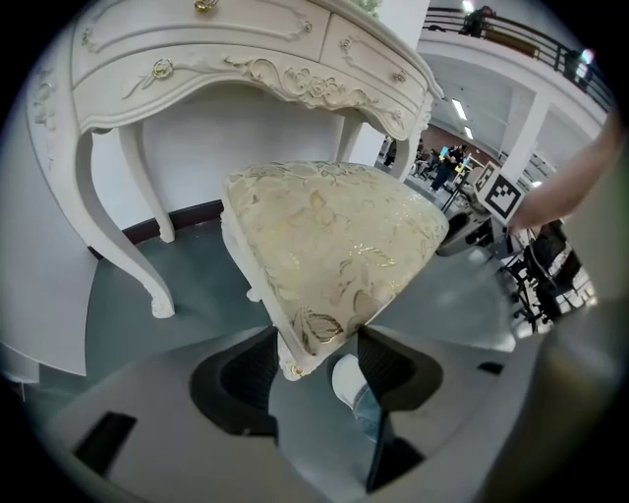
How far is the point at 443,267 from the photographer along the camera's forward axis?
2.716 feet

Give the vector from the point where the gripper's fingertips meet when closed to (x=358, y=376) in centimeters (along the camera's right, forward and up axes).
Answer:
(11.1, 22.6, -30.0)

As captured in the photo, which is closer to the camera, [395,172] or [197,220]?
[395,172]

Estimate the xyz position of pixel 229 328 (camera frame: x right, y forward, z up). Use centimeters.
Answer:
(-27.1, 39.3, -24.0)

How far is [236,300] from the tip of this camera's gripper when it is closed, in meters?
0.460

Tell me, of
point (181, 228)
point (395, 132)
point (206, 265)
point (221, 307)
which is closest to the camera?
point (395, 132)

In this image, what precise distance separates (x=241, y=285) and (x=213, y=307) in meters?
0.123

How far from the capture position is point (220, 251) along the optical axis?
568mm

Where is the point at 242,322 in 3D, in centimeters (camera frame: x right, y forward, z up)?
(-23.5, 41.6, -22.5)

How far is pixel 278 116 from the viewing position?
49.3cm

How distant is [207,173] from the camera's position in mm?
514

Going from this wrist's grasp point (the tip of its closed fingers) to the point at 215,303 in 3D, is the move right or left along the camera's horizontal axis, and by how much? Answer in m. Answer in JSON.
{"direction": "left", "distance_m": 0.349}

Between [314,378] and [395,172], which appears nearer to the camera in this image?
[314,378]

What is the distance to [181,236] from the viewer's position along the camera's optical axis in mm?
559

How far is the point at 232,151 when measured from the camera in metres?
0.510

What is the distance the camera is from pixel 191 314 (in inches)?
14.99

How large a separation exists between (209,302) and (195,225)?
437 mm

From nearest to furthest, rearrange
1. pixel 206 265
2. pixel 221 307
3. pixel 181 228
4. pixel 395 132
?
1. pixel 395 132
2. pixel 221 307
3. pixel 206 265
4. pixel 181 228

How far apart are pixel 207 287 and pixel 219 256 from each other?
0.465 feet

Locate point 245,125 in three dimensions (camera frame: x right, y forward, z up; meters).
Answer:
(-0.288, 0.456, 0.518)

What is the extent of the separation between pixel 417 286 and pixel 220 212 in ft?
3.548

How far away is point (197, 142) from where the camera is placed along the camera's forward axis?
400 mm

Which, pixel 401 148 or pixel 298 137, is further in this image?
pixel 298 137

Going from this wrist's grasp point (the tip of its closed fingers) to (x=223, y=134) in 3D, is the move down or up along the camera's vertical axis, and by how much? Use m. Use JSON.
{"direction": "up", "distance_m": 0.525}

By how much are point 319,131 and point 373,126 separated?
1.359 ft

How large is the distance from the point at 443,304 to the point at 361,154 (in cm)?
107.2

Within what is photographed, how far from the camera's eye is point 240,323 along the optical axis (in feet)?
1.353
